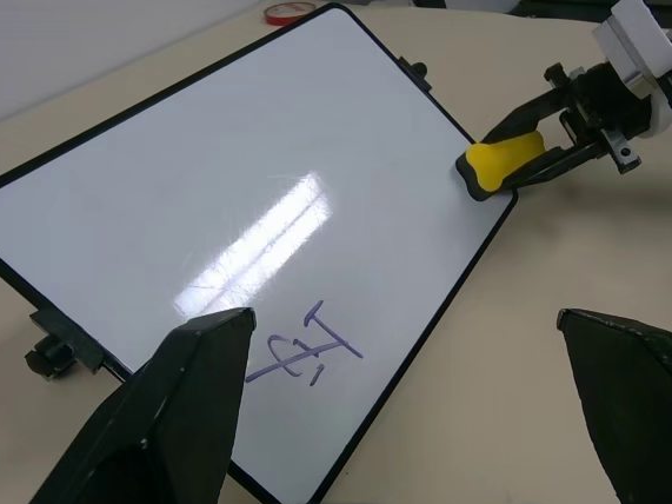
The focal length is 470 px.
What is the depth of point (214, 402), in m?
0.080
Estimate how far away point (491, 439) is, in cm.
24.4
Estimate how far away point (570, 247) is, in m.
0.347
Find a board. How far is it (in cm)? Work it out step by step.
Position in the image: (285, 185)
Opposite edges: (133, 107), (416, 351)
Apparent size = √((416 - 133)² + (351 - 107)²) = 374 px
True size ≈ 20.7 cm
Distance = focal length · true size / apparent size = 470 · 20.7 / 374 = 26.0 cm
